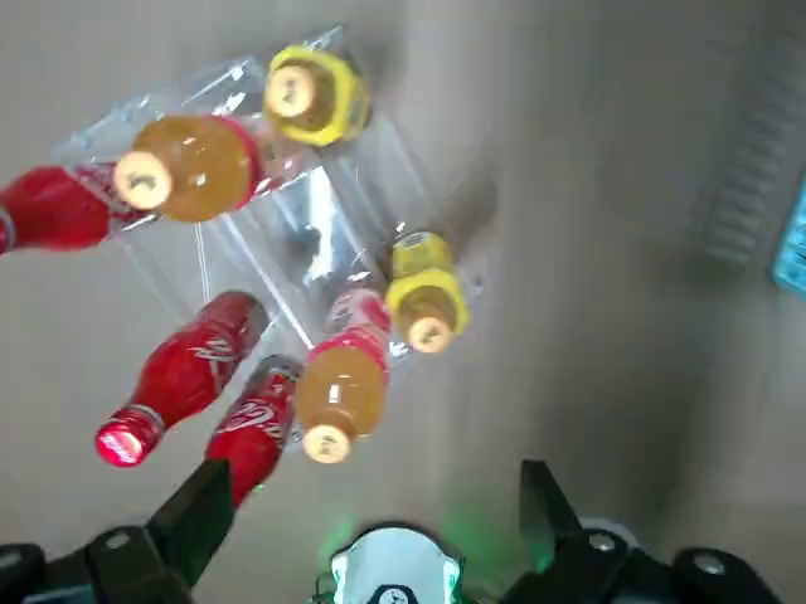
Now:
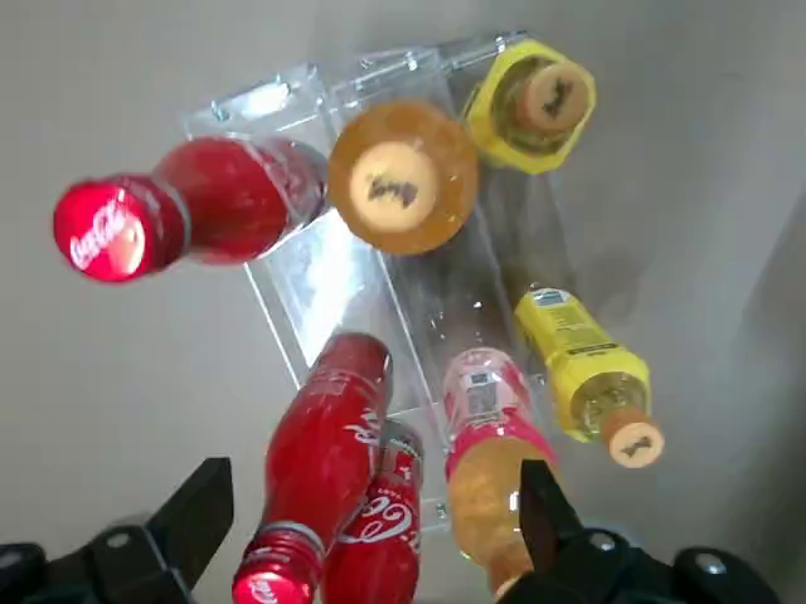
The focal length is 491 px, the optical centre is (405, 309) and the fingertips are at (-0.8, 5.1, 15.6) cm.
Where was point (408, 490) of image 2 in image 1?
[276, 398]
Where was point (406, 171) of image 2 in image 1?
[145, 168]
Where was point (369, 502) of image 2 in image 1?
[240, 407]
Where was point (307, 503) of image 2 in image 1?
[154, 395]
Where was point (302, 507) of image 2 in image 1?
[150, 397]
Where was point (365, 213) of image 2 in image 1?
[131, 198]
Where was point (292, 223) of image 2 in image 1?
[120, 214]
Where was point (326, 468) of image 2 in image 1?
[173, 374]
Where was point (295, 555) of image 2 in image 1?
[137, 422]
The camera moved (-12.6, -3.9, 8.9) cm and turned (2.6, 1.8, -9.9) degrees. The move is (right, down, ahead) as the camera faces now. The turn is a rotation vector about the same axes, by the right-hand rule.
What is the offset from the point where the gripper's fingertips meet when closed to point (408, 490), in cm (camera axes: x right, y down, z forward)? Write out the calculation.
Match in image 1: (276, 398)
Lens distortion: small
With the camera's turn undone = (276, 398) rotated by (-2.6, -1.8, 9.9) degrees = (243, 397)
Disparity in x = 243 - 408 = -165 px
Pixels from centre = 243 - 405 = -162 px
Depth = (focal length * move right - pixels from centre * move ahead) / disparity = (491 * (-12.6) - (-162) * 8.9) / (-165) = (-6186.6 - (-1441.8)) / (-165) = -4744.8 / (-165) = 28.8 cm
Right of the camera = (x - centre x) * depth / focal length = (408 - 405) * 28.8 / 491 = 0.2 cm
Down from the camera = (y - centre y) * depth / focal length = (490 - 309) * 28.8 / 491 = 10.6 cm
From the fingertips = (right, down, depth) - fingertips = (0.2, 10.6, 28.8) - (-0.8, 5.1, 15.6) = (1.0, 5.5, 13.2) cm
Is that point where the fingertips would close? no
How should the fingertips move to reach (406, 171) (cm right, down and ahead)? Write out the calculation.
Match in image 1: (145, 168)
Lens distortion: small
With the camera's turn undone = (145, 168) rotated by (-2.6, -1.8, 9.9) degrees = (155, 146)
Disparity in x = 155 - 406 = -251 px
Pixels from centre = 155 - 405 = -250 px
Depth = (focal length * move right - pixels from centre * move ahead) / disparity = (491 * (-12.6) - (-250) * 8.9) / (-251) = (-6186.6 - (-2225)) / (-251) = -3961.6 / (-251) = 15.8 cm
Right of the camera = (x - centre x) * depth / focal length = (406 - 405) * 15.8 / 491 = 0.0 cm
Down from the camera = (y - centre y) * depth / focal length = (171 - 309) * 15.8 / 491 = -4.4 cm
From the fingertips = (right, down, depth) - fingertips = (0.0, -4.4, 15.8) - (-0.8, 5.1, 15.6) = (0.8, -9.5, 0.2) cm
Is that point where the fingertips would close? no
